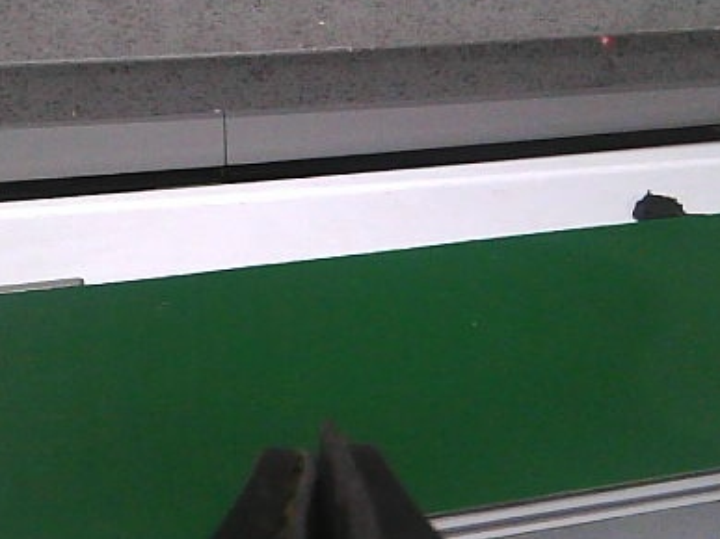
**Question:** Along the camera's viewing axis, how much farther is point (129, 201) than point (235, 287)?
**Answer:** 147 millimeters

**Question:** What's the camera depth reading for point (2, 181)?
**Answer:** 561 millimeters

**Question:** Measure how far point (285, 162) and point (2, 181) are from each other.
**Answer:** 179 millimeters

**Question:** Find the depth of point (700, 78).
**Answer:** 639 millimeters

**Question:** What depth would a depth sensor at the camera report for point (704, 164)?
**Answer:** 645 millimeters

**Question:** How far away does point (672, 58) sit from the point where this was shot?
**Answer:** 620 millimeters

